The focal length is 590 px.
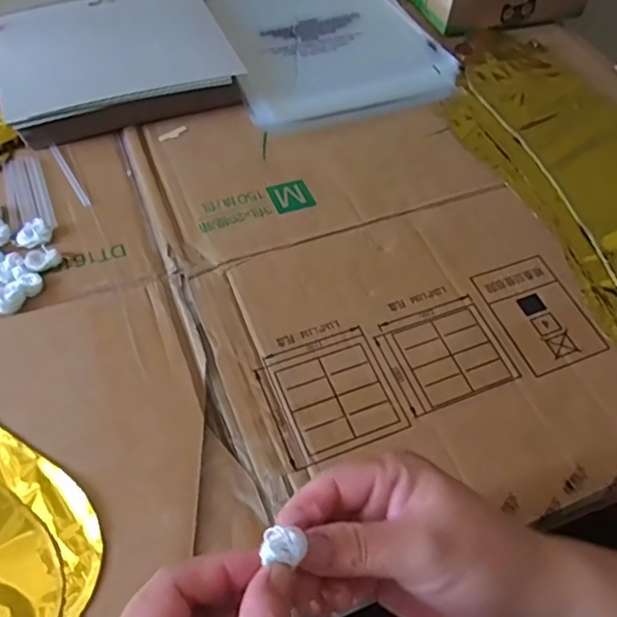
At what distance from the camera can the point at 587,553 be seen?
0.28 m

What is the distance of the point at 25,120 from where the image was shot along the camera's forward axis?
1.606 ft

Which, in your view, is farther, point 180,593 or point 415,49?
point 415,49

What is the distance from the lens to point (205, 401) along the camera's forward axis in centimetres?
38.7

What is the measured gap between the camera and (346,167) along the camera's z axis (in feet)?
1.68

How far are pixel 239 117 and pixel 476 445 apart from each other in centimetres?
35.6

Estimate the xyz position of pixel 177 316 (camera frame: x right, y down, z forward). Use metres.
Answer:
(-0.093, 0.005, 0.421)

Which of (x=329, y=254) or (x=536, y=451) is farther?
(x=329, y=254)

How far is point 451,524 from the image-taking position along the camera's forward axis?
0.25m

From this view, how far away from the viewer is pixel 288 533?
0.24 meters

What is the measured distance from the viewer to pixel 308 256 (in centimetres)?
45.4

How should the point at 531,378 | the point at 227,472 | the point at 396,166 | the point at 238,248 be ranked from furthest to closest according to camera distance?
the point at 396,166 → the point at 238,248 → the point at 531,378 → the point at 227,472

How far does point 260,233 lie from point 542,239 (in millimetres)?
228

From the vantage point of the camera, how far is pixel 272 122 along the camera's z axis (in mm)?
545

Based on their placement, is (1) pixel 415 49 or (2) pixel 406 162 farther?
(1) pixel 415 49

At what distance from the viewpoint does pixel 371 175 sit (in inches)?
19.92

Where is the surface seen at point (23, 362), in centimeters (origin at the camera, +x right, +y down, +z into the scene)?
(-18.9, 3.6, 39.2)

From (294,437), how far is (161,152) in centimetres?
28.8

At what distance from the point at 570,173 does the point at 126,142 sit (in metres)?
0.51

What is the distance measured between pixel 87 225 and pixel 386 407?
0.889 ft

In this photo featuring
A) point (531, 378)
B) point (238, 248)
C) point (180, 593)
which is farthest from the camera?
point (238, 248)

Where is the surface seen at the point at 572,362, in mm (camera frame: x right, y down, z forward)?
(187, 38, 422)

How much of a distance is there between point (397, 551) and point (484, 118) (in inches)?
17.59
